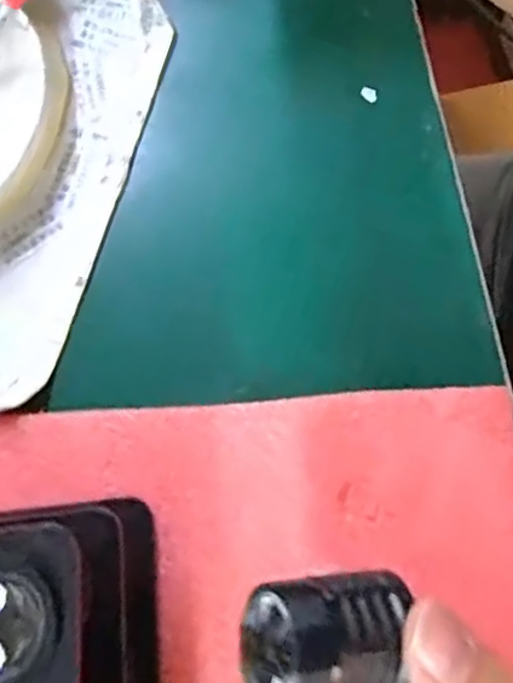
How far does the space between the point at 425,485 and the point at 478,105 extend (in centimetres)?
59.8

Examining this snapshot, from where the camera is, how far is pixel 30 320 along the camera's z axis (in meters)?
0.259

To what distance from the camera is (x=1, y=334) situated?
0.853ft

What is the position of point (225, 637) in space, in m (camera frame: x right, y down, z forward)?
(-0.008, 0.081, 0.236)

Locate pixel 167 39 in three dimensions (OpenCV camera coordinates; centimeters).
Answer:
(-3.8, -12.6, 26.5)

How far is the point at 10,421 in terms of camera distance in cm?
24.7

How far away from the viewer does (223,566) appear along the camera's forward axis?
23.8 cm

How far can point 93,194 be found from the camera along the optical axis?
0.856 ft

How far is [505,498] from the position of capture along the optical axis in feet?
0.757

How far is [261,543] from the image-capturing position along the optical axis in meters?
0.238

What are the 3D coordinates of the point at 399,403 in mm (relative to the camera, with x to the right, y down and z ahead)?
(47, 17, 235)

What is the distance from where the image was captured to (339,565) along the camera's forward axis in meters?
0.237

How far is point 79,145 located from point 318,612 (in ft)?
0.611

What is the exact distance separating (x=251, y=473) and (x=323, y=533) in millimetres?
28

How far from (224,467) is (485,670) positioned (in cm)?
9.9

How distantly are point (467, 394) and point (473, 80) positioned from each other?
1.952 feet

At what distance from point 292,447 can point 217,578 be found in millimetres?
43

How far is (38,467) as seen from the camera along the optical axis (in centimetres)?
24.2
